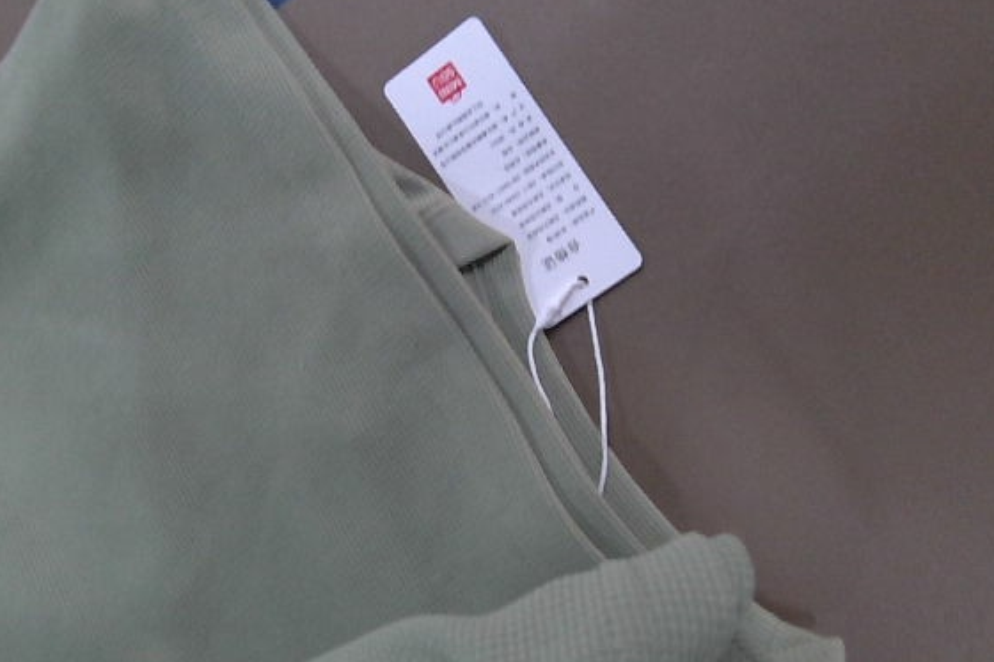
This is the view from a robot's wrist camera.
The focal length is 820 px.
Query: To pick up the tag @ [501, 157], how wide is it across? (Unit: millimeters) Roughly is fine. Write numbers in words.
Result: thirty-nine millimetres
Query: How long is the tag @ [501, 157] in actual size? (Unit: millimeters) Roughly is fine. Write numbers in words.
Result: one hundred millimetres
